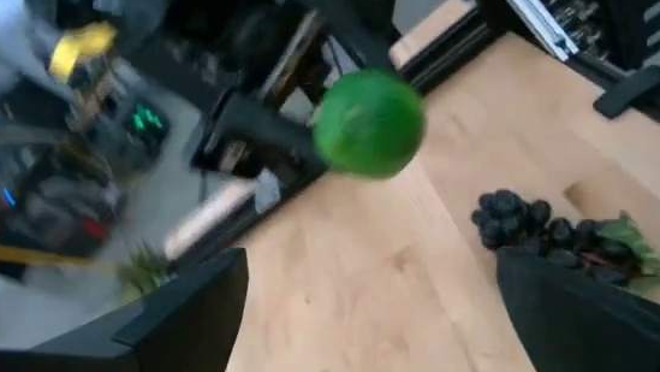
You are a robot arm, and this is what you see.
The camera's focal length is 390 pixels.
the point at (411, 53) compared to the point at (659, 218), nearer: the point at (659, 218)
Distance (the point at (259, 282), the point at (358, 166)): 44 centimetres
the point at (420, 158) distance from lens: 49 centimetres
